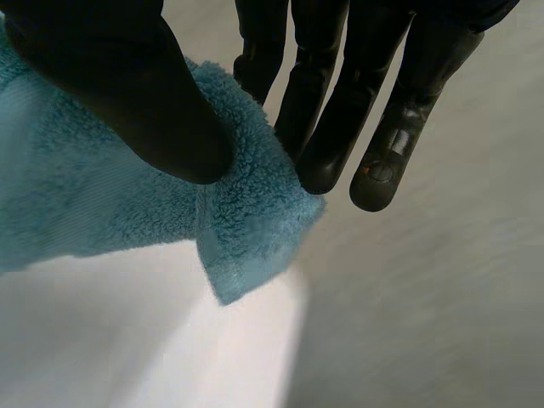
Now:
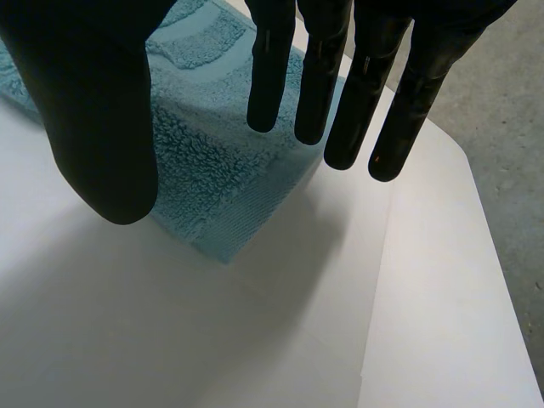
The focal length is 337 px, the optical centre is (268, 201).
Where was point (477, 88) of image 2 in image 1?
[323, 247]
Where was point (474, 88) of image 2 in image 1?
[322, 246]
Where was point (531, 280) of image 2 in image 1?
[345, 397]
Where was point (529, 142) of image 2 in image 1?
[354, 296]
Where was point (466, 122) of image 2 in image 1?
[313, 269]
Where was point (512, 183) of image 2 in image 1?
[340, 321]
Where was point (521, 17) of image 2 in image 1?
[356, 209]
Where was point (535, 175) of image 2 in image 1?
[356, 320]
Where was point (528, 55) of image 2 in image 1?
[358, 236]
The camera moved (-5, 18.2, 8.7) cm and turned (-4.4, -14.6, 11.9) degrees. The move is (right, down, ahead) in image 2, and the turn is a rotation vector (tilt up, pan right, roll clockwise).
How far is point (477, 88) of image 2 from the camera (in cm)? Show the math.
In image 1: (323, 247)
Lens distortion: small
Corrected for the turn = (323, 247) rotated by (4.4, 14.6, -11.9) degrees = (422, 201)
Shift in y = 201 - 88 = 113 px
Pixels from centre = 201 - 201 = 0 px
Depth = (focal length * move down - pixels from centre * move ahead) / shift = (337 * 18.2 - 0 * 8.7) / 113 = (6133.4 - 0) / 113 = 6133.4 / 113 = 54.3 cm
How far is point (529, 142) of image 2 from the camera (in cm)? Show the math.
In image 1: (354, 296)
Lens distortion: small
Corrected for the turn = (354, 296) rotated by (4.4, 14.6, -11.9) degrees = (469, 247)
Shift in y = 247 - 142 = 105 px
Pixels from centre = 247 - 201 = 46 px
Depth = (focal length * move down - pixels from centre * move ahead) / shift = (337 * 18.2 - 46 * 8.7) / 105 = (6133.4 - 400.2) / 105 = 5733.2 / 105 = 54.6 cm
